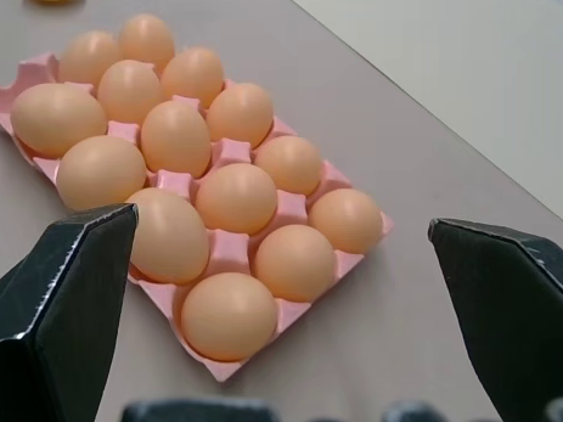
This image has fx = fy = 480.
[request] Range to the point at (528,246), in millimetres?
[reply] 75 millimetres
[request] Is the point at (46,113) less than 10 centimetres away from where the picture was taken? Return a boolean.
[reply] False
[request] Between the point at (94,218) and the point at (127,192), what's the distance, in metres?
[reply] 0.159 metres
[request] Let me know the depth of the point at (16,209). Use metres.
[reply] 0.262 metres
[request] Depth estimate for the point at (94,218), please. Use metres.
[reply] 0.079 metres
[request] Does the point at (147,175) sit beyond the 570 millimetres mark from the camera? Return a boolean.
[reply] False
